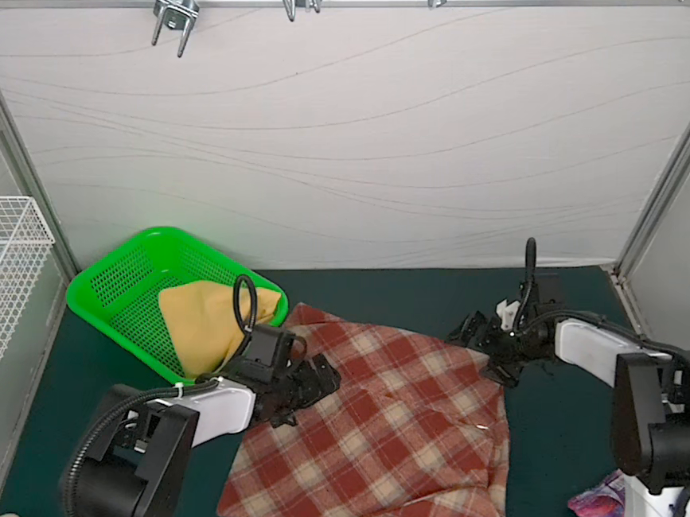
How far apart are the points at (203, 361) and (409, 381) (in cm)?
36.6
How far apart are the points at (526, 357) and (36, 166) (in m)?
0.923
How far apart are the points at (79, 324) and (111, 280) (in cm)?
13.6
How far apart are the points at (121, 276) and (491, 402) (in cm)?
75.0
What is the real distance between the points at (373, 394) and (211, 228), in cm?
48.7
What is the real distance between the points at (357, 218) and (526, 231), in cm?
35.2
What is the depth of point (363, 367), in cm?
106.4
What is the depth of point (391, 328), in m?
1.106
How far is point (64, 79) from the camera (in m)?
0.943
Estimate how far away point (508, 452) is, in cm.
95.1
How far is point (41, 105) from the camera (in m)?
0.977
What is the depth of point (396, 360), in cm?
106.9
